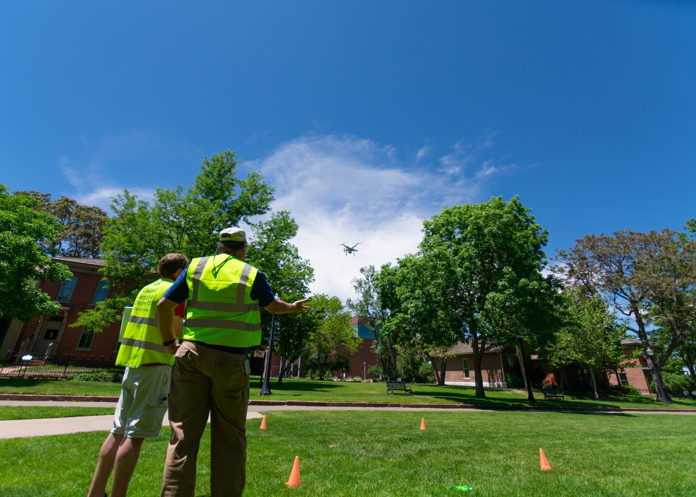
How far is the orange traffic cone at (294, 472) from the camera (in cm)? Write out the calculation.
Endpoints: (298, 456), (288, 486)
Actual size ≈ 35.1 cm
Size in the image = √((298 − 288)² + (486 − 456)²) = 32 px
Focal length ≈ 340 px
Distance = focal length × actual size ÷ size in the image = 340 × 35.1 ÷ 32 = 372.9 cm
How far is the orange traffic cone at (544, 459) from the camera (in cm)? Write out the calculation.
Endpoints: (539, 448), (550, 470)
Actual size ≈ 37.1 cm
Size in the image = √((550 − 539)² + (470 − 448)²) = 25 px
Distance = focal length × actual size ÷ size in the image = 340 × 37.1 ÷ 25 = 504.6 cm
